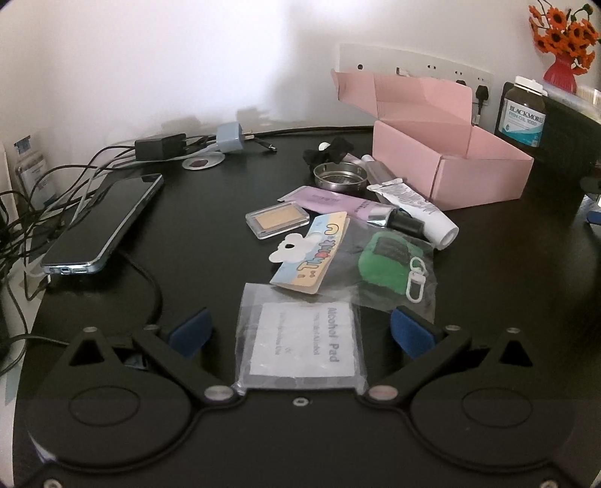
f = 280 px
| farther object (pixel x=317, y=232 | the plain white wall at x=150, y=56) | plain white wall at x=150, y=56 |
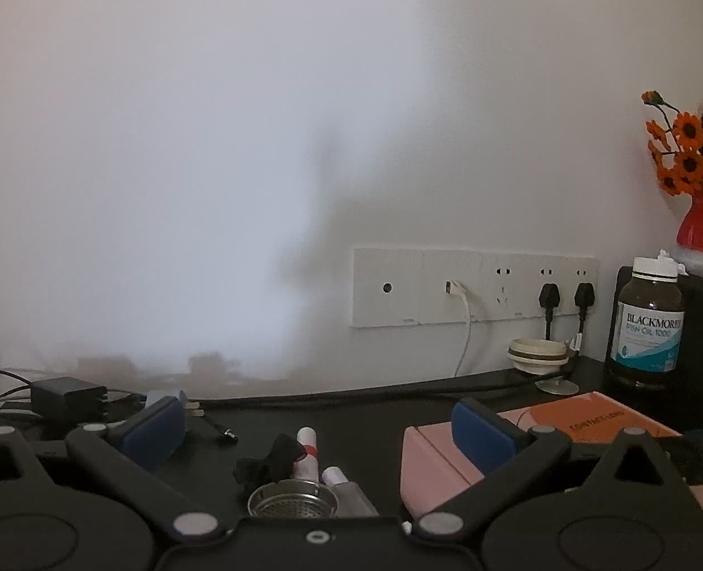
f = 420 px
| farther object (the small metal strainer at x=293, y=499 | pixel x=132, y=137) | pixel x=132, y=137 |
